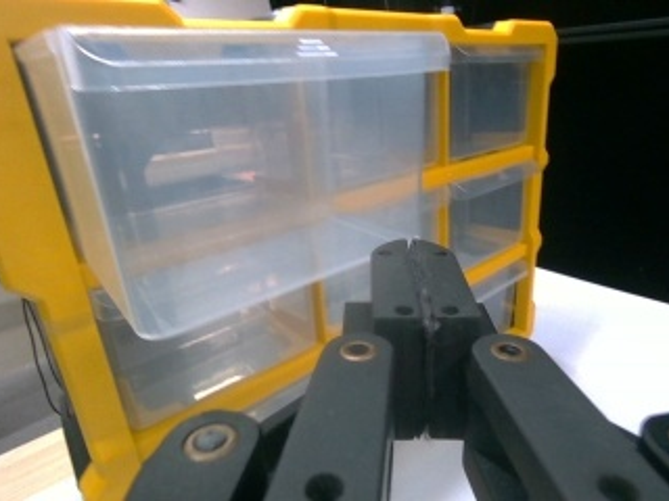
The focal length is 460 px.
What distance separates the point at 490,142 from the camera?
358 millimetres

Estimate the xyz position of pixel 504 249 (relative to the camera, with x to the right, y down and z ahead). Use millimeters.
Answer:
(157, -1, 408)

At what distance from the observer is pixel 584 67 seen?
1020mm

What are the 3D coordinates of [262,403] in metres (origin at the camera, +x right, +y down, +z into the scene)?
(-0.042, 0.090, 0.268)

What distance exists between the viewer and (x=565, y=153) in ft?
3.663

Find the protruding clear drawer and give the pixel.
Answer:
[235,157]

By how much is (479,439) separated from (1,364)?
1517mm

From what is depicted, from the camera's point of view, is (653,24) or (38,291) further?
(653,24)

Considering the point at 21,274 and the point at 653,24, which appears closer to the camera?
the point at 21,274

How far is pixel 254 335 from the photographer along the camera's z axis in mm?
261

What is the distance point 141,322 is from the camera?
0.430 ft

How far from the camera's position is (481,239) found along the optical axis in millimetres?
379

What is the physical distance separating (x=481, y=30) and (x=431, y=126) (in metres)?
0.077

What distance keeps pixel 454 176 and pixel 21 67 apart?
258mm

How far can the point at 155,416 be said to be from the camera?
9.18 inches

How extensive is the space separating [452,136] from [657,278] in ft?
3.354

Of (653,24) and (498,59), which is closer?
(498,59)

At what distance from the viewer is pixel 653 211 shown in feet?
3.318
